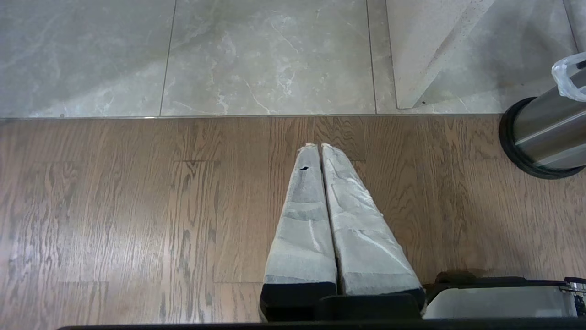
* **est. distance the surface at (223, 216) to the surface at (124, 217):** 26cm
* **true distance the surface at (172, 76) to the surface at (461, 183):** 87cm
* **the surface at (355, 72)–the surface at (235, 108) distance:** 37cm
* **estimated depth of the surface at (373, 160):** 81cm
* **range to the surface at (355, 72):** 88cm
